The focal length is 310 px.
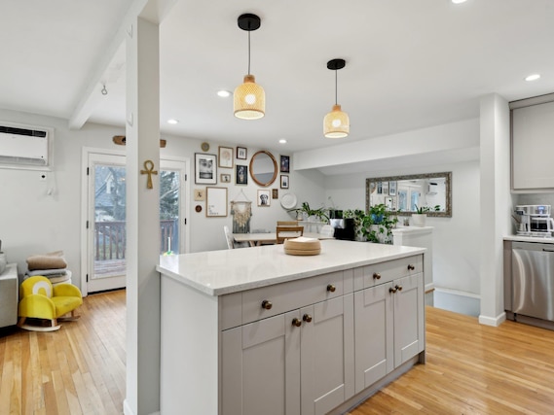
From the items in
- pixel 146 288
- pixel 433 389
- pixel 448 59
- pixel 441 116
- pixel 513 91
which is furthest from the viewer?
pixel 441 116

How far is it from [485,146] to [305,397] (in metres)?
3.10

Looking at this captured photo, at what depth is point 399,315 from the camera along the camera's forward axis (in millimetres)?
2214

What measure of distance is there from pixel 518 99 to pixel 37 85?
194 inches

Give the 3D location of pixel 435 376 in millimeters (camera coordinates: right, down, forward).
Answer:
(1125, 1205, 2276)

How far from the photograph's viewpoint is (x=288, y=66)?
8.51 feet

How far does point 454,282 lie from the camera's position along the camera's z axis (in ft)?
17.6

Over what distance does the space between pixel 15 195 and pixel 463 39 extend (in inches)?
189

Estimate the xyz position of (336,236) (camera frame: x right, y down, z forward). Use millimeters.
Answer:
(935, 463, 5014)

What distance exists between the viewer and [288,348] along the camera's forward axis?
59.9 inches

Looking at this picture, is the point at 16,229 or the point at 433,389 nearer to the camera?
the point at 433,389

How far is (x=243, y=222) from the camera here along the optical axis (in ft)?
18.8

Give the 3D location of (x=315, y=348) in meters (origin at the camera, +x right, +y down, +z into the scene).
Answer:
(0.20, 0.74, 1.65)

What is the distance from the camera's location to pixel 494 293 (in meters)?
3.31

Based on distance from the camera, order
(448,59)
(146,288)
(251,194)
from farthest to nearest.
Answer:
(251,194) → (448,59) → (146,288)

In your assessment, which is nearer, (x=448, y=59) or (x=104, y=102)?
(x=448, y=59)

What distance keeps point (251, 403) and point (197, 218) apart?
159 inches

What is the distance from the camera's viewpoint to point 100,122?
166 inches

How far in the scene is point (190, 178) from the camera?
5.09 meters

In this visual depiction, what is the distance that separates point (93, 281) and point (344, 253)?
3731mm

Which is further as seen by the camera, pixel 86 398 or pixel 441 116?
pixel 441 116

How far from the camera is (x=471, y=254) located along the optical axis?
5.14 meters

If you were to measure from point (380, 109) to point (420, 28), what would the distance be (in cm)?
166
